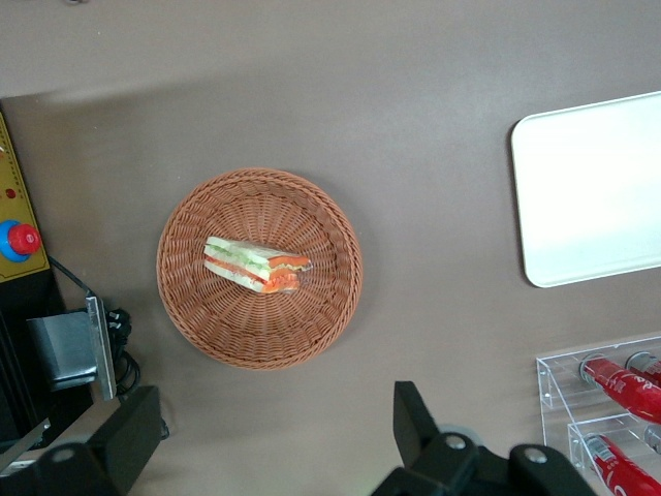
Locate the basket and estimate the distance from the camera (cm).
(201, 311), 61.2 centimeters

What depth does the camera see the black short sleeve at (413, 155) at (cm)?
This photo doesn't show any black short sleeve.

